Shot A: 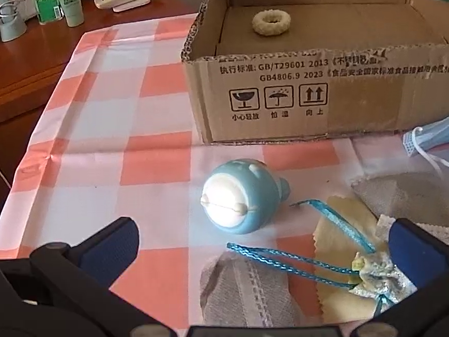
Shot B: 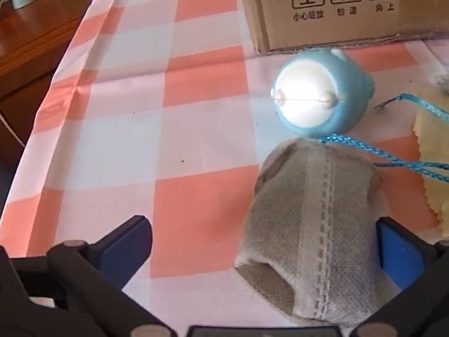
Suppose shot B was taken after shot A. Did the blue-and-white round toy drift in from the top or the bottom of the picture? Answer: the bottom
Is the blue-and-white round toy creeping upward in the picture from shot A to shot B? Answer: yes
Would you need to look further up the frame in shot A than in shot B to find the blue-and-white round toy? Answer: no
